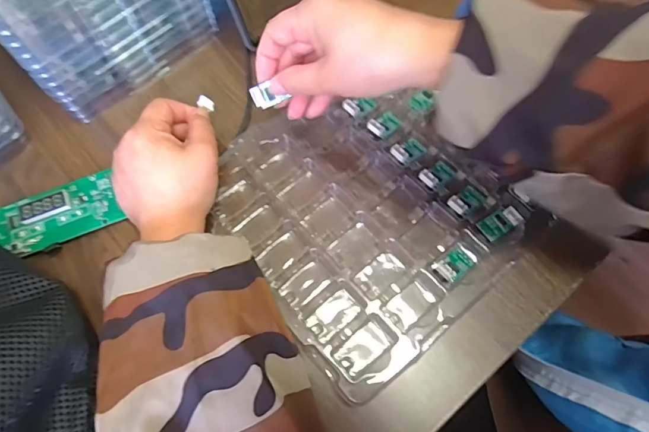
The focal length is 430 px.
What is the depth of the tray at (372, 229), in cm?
33.1
